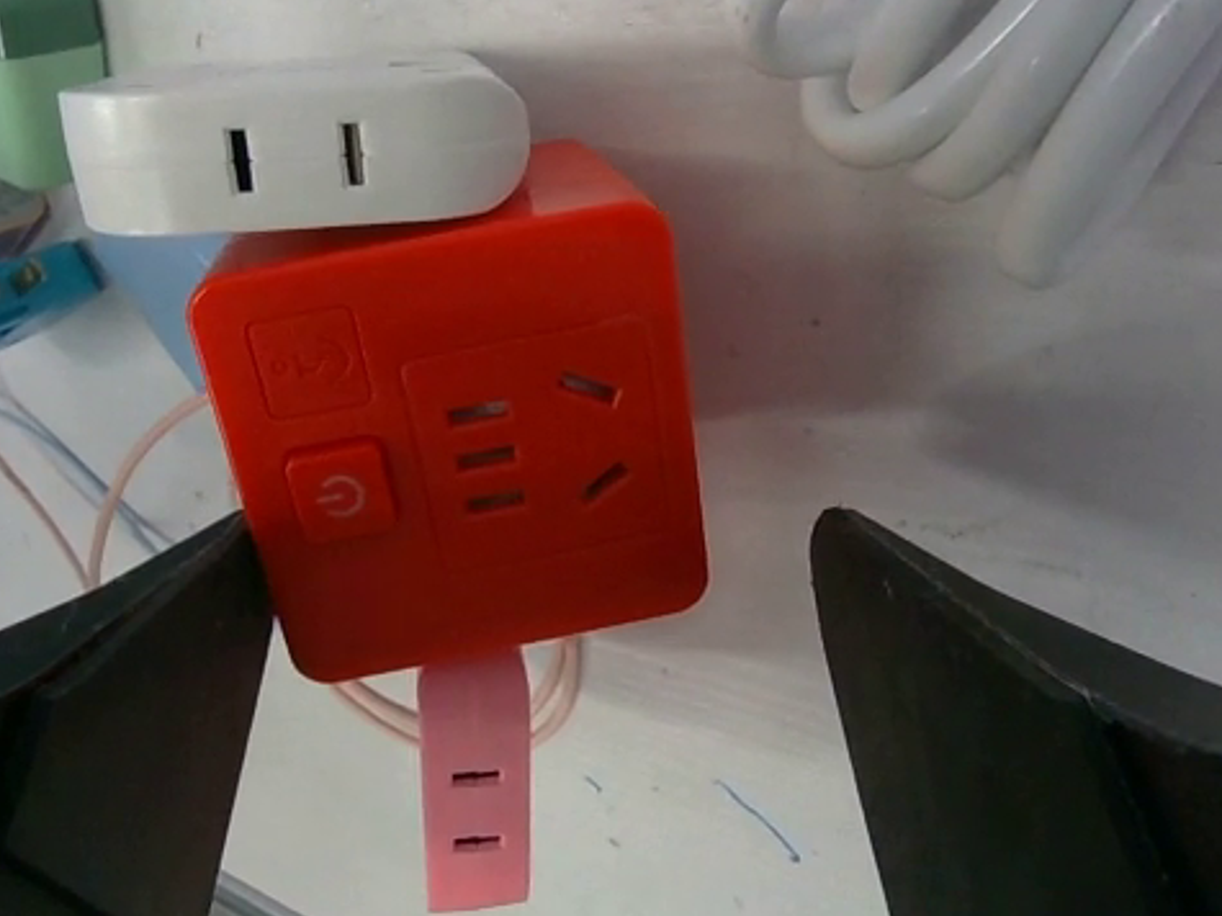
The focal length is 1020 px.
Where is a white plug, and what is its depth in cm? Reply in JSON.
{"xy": [291, 140], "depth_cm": 11.1}
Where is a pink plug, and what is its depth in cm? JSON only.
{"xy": [477, 796], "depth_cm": 15.5}
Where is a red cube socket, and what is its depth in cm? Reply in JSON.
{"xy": [456, 423], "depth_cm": 12.2}
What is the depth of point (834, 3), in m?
0.132
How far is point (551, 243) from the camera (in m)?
0.114
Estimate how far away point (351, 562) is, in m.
0.129
